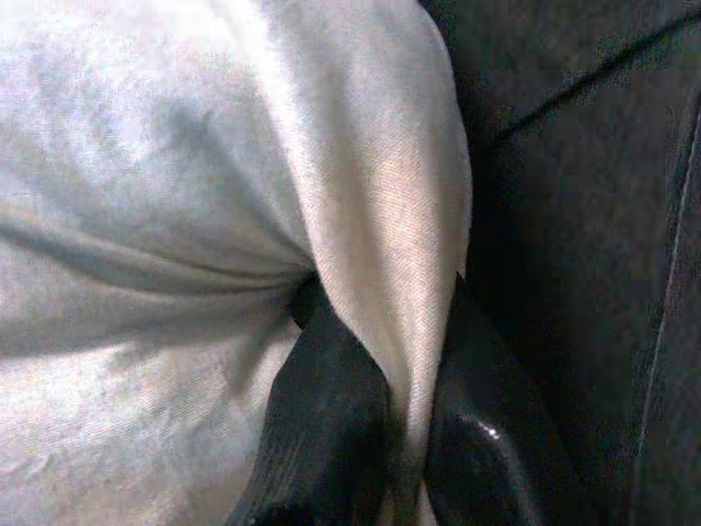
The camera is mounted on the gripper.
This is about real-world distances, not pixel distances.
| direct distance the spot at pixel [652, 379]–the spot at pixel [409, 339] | 3.6 in |
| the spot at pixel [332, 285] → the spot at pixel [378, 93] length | 1.1 in |
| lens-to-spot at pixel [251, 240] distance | 2.9 in |
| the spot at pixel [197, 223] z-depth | 2.7 in |
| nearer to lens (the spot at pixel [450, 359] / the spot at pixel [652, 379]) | the spot at pixel [450, 359] |
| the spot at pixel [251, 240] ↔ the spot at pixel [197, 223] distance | 0.3 in |
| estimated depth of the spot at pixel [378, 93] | 2.5 in |
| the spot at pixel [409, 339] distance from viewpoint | 2.5 in |
